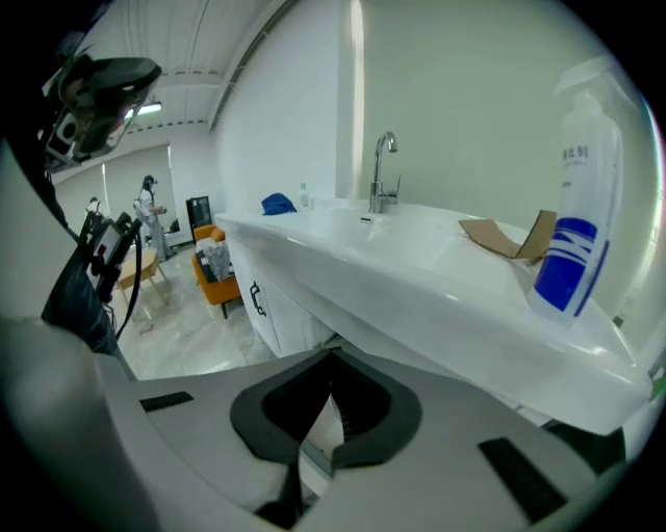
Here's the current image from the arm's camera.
Relative to the camera, the point at column 254, row 153 sits at a depth of 1173 millimetres.
In this image, the depth of the cabinet handle located at column 253, row 294 is roughly 481 millimetres.
The depth of the point at column 249, row 355 is 837 millimetres.
The picture puts the point at column 231, row 169 at a depth of 1805 millimetres.
